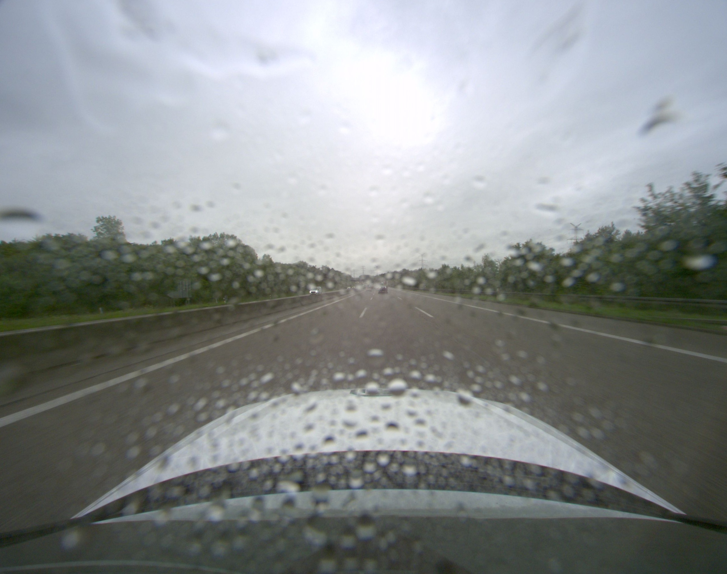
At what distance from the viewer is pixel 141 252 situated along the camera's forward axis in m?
56.5

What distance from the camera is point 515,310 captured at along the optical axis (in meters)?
15.1

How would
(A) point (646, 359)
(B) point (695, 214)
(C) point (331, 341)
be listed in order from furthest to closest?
(B) point (695, 214) → (C) point (331, 341) → (A) point (646, 359)

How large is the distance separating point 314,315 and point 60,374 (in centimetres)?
1016

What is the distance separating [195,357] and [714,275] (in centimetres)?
1995

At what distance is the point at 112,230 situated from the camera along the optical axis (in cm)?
6063

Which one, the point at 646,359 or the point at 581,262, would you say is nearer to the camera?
the point at 646,359

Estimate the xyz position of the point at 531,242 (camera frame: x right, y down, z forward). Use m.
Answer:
(16.28, -4.30, 27.22)

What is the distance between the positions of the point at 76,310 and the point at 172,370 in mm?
50637

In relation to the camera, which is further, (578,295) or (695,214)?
(578,295)

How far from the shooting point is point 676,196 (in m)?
14.0

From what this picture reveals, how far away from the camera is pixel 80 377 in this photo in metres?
4.84

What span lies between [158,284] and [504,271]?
182ft

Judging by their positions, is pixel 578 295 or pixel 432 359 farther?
pixel 578 295

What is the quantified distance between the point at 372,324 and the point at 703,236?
653 inches

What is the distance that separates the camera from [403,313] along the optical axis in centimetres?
1452

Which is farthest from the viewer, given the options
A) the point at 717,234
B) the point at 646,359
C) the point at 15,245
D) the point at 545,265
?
the point at 15,245

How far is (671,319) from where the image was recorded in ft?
30.2

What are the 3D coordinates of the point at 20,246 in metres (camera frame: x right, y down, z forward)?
(-65.34, -7.25, 51.05)

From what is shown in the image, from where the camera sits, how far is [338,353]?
243 inches

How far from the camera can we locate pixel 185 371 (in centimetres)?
512

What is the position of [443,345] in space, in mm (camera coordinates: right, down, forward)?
(1921, 1508, 6943)

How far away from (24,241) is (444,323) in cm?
7954
